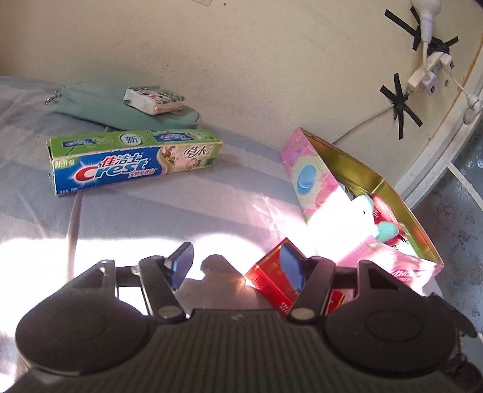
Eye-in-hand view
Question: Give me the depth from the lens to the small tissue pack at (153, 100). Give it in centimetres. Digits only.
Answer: 23.1

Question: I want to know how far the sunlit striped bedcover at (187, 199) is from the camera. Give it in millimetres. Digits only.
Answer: 223

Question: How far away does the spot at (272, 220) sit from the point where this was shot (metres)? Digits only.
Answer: 0.259

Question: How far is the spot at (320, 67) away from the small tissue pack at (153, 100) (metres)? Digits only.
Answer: 0.308

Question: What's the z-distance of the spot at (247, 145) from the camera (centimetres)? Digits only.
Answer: 40.1

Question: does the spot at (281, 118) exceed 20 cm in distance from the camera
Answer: yes

